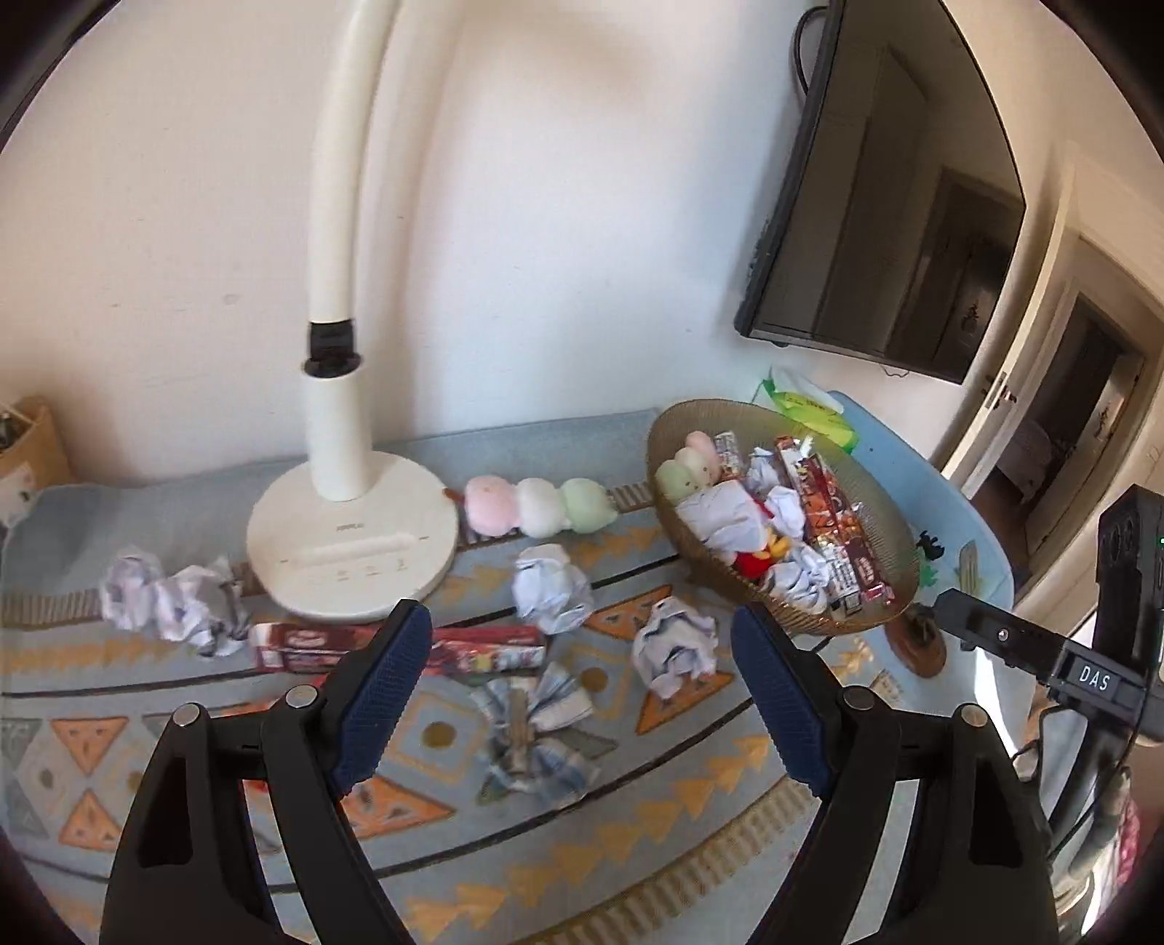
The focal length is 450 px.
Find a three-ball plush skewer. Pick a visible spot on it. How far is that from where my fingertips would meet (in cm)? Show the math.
Where the fingertips would meet: pixel (576, 602), depth: about 13.1 cm
Three-ball plush skewer: pixel (537, 504), depth: about 32.7 cm
Ahead = object depth - fingertip depth = 32.7 - 13.1 = 19.6 cm
Right of the fingertips: about -2.9 cm
Down from the fingertips: about -2.1 cm
Straight-line distance = sqrt(ahead^2 + right^2 + down^2) = sqrt(19.6^2 + (-2.9)^2 + (-2.1)^2) = 19.9 cm
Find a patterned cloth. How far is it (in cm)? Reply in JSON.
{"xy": [690, 793], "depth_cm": 20.7}
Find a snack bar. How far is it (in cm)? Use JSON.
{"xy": [467, 650], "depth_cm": 23.3}
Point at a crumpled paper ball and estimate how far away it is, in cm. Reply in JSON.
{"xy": [551, 589], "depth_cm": 26.5}
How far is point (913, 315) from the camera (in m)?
0.466
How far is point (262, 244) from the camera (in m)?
0.216
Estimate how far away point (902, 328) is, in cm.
47.1
